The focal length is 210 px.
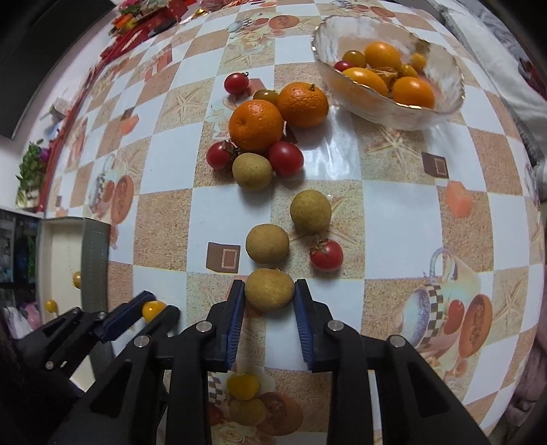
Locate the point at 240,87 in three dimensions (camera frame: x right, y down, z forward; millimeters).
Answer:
(-24, -127, 149)

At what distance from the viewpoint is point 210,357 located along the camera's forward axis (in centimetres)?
6.5

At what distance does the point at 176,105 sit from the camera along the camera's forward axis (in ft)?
0.578

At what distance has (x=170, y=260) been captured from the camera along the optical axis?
0.499ft

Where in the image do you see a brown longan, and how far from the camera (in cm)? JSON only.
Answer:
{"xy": [269, 289], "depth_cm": 10.6}

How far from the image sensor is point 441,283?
0.106 m

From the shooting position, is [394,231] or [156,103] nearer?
[394,231]

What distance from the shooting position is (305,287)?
0.110 m

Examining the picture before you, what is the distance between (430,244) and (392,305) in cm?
4.9

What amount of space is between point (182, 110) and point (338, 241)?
0.621ft

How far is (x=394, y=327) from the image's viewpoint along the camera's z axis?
0.111m

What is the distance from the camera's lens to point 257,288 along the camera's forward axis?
0.107 m

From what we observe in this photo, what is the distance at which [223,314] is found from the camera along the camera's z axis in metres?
0.087

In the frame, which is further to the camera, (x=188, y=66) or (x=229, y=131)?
(x=188, y=66)

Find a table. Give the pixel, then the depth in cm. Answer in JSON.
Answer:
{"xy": [393, 212], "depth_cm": 12.1}

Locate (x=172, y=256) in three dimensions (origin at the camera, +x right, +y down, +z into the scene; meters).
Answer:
(-0.075, 0.018, 0.152)

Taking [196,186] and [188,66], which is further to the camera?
[188,66]

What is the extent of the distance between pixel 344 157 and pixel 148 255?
0.566ft

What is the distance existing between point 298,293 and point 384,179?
0.312 ft
